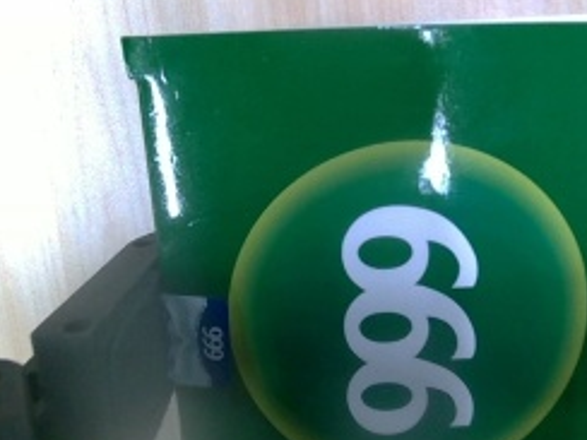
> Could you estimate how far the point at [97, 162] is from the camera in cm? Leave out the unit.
16.2
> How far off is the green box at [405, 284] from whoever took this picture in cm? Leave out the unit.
7.5
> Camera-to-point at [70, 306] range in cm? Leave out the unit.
7.4
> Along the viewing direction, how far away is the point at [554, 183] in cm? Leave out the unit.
7.0
